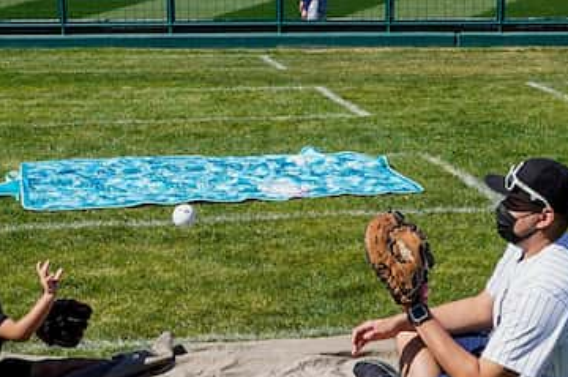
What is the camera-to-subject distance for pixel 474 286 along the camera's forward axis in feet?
30.7

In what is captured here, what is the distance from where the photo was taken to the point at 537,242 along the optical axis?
19.8ft

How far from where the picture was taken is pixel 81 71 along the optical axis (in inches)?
845

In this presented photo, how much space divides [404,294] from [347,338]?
6.91 ft

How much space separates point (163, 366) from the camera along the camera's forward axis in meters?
7.40

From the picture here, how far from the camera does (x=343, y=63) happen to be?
2269cm

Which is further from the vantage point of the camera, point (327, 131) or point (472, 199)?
point (327, 131)

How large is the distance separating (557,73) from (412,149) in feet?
24.3

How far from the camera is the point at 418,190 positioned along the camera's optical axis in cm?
1230

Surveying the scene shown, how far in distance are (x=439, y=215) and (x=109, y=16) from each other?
16.9 metres

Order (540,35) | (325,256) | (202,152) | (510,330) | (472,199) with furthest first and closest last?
1. (540,35)
2. (202,152)
3. (472,199)
4. (325,256)
5. (510,330)

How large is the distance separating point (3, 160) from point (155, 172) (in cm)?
201

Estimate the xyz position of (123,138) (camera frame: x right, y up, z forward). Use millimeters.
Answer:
(-1891, 592, 15303)

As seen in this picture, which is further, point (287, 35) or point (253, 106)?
point (287, 35)

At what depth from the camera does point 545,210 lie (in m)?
5.93

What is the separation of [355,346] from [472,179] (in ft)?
20.2

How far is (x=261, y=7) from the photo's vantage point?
93.3 ft

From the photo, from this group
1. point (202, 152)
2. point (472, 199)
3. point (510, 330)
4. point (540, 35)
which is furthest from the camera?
point (540, 35)

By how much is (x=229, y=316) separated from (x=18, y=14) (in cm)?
2016

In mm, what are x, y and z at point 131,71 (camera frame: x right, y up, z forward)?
(-2524, 1928, 21557)

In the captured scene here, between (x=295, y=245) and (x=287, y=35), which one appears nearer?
(x=295, y=245)

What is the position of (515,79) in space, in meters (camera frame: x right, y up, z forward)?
(3.61, 1.70, 20.23)

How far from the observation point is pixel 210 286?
30.7 feet
